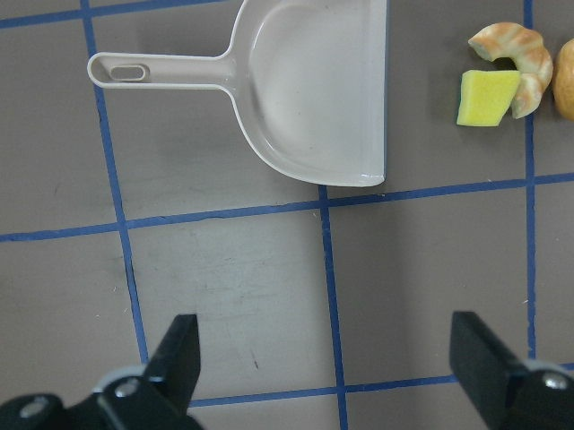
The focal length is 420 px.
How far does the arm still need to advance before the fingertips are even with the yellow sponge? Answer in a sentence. Along the gripper's pointing direction, the yellow sponge lies ahead of the fingertips by 0.315 m.
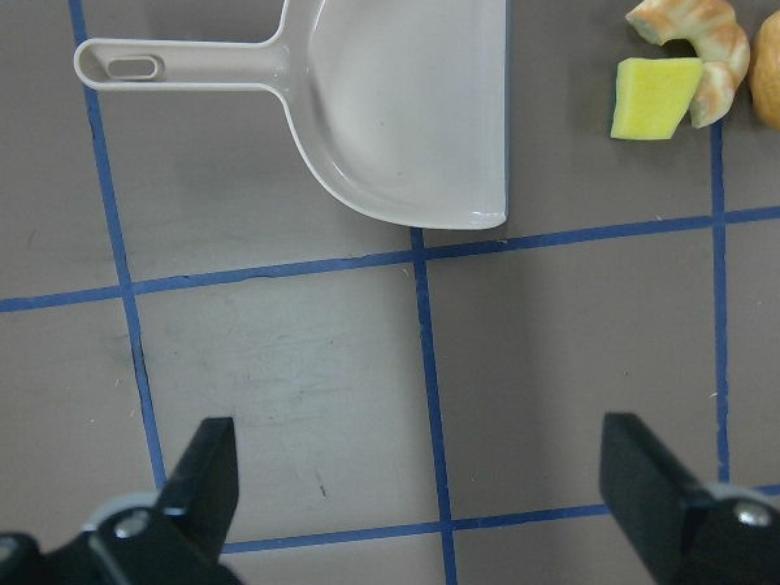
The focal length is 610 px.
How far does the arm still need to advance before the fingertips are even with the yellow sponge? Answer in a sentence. Along the gripper's pointing direction, the yellow sponge lies ahead of the fingertips by 0.314 m.
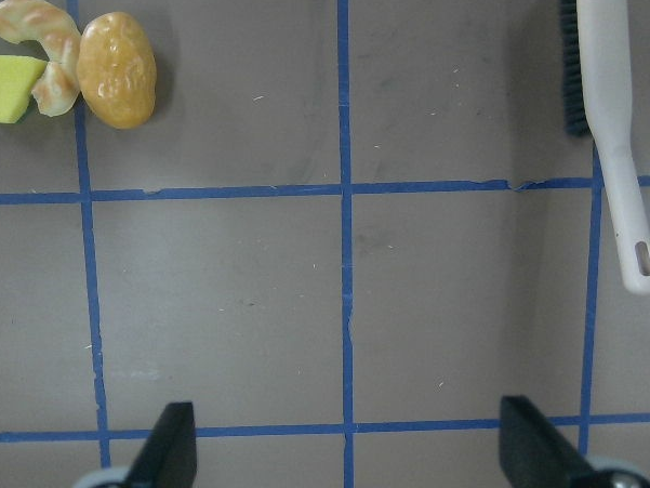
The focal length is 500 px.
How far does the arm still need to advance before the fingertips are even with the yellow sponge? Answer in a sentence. Along the gripper's pointing direction, the yellow sponge lies ahead of the fingertips by 0.283 m.
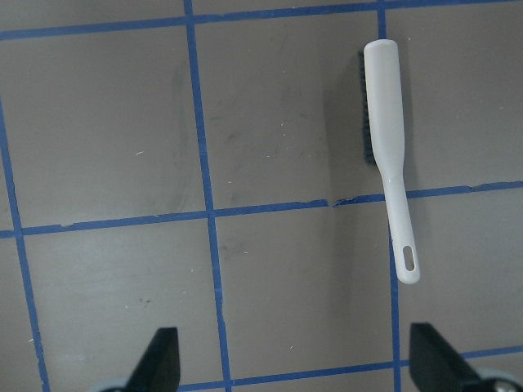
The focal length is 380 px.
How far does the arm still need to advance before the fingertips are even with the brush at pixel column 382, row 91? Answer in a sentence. Along the gripper's pointing direction, the brush lies ahead of the fingertips by 0.283 m.
